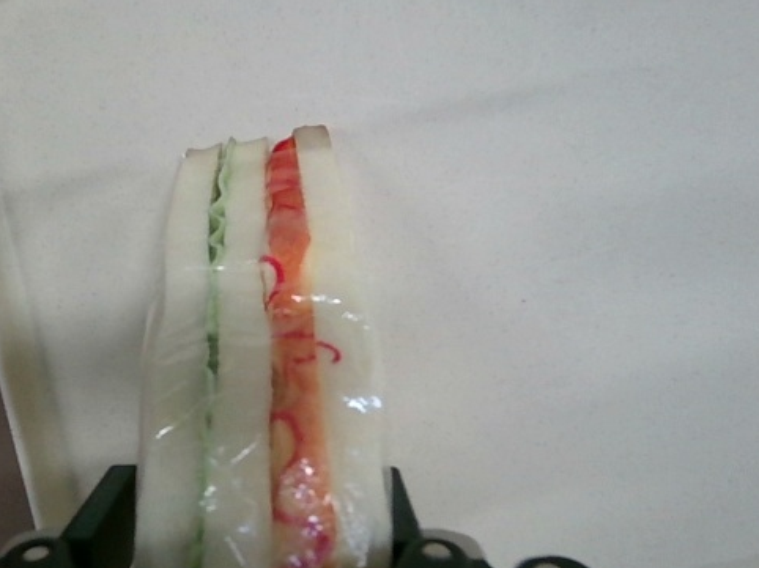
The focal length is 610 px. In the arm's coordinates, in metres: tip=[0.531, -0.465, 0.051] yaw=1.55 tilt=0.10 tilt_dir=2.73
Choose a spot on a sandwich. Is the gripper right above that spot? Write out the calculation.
Sandwich: pixel (265, 416)
Going straight down, the gripper lands at: (258, 493)
Offset right in the image ~ 0.003 m
Offset up in the image ~ 0.032 m
Image right, in the arm's axes = (cos(yaw), sin(yaw)) = (cos(1.55), sin(1.55)) = (0.021, 1.000)
Image up, in the arm's axes = (-sin(yaw), cos(yaw)) = (-1.000, 0.021)
Move = offset right * image right + offset up * image up = 0.003 * (0.021, 1.000) + 0.032 * (-1.000, 0.021) = (-0.032, 0.004) m
Goal = tip + move = (0.531, -0.465) + (-0.032, 0.004) = (0.499, -0.461) m
Length of the move = sqrt((-0.032)**2 + 0.004**2) = 0.032 m
Lined up (within 0.02 m)? 0.032 >= 0.02, so no
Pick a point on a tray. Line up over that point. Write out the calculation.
Tray: pixel (583, 213)
Going straight down, the gripper lands at: (258, 493)
Offset right in the image ~ 0.109 m
Offset up in the image ~ 0.076 m
Image right, in the arm's axes = (cos(yaw), sin(yaw)) = (cos(1.55), sin(1.55)) = (0.021, 1.000)
Image up, in the arm's axes = (-sin(yaw), cos(yaw)) = (-1.000, 0.021)
Move = offset right * image right + offset up * image up = 0.109 * (0.021, 1.000) + 0.076 * (-1.000, 0.021) = (-0.074, 0.111) m
Goal = tip + move = (0.531, -0.465) + (-0.074, 0.111) = (0.457, -0.354) m
Length of the move = sqrt((-0.074)**2 + 0.111**2) = 0.133 m
Lined up already (within 0.02 m)? 0.133 >= 0.02, so no
